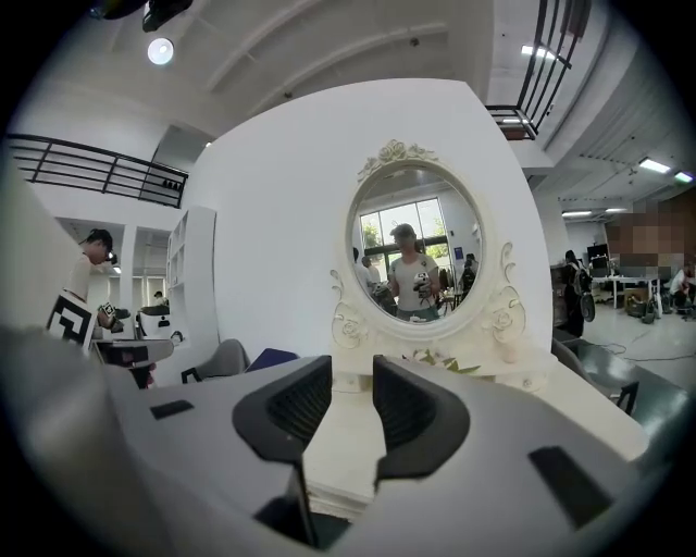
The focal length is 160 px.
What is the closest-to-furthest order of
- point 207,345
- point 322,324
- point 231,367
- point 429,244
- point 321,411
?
point 321,411 < point 429,244 < point 322,324 < point 231,367 < point 207,345

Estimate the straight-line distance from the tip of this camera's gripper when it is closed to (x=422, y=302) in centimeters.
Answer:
48.1

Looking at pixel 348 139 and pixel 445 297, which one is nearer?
pixel 445 297

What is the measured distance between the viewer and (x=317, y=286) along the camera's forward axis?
0.71 meters

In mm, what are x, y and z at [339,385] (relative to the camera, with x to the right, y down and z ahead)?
(-39, 347, 469)

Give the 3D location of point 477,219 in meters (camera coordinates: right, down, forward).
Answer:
(0.399, -0.184, 0.433)

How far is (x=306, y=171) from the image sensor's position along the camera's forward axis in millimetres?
737

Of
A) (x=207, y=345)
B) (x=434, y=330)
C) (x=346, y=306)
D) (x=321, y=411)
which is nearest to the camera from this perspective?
(x=321, y=411)

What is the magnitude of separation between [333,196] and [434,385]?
2.407ft

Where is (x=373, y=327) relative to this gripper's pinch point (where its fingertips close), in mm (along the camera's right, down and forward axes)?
(82, 125, 452)

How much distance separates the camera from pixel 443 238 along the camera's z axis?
502 mm

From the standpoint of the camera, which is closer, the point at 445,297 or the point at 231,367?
the point at 445,297

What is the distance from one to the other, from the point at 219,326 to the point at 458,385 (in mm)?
1613

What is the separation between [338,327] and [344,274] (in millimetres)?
205

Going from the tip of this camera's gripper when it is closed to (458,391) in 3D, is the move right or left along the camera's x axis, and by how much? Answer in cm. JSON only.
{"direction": "right", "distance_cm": 5.5}

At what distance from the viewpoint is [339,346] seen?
60.8 cm

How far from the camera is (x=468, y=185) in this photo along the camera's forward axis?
423 millimetres

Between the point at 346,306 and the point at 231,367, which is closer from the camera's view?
the point at 346,306

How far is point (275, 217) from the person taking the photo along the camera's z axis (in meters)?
0.82

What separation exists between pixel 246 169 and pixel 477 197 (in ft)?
4.83

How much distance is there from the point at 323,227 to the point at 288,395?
69.0 centimetres

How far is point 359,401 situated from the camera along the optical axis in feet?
1.43

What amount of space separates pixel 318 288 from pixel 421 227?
0.48 meters

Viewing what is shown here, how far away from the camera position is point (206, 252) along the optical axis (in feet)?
3.64

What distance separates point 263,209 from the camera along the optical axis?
2.862 ft

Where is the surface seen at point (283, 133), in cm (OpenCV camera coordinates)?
(-46.1, -96.3, 84.8)

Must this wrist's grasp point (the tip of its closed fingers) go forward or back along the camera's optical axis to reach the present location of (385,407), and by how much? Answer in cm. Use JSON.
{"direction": "back", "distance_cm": 2.2}
